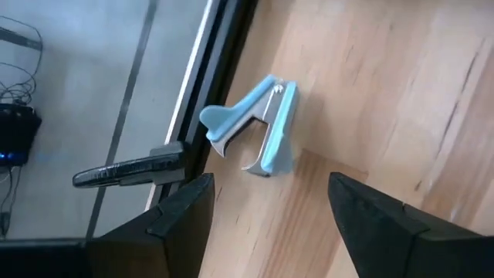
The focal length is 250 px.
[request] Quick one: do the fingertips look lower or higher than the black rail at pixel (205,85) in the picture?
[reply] lower
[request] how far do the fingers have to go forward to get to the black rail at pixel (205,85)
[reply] 6.1cm
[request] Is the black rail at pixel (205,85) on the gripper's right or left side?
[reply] left
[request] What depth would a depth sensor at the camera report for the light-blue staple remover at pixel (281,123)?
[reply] 12.6cm
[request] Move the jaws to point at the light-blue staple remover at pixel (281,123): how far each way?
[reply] right 0.4cm, then up 1.8cm
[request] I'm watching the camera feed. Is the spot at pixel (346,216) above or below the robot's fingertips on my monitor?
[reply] below
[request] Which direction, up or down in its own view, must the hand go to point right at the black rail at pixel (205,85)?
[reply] up
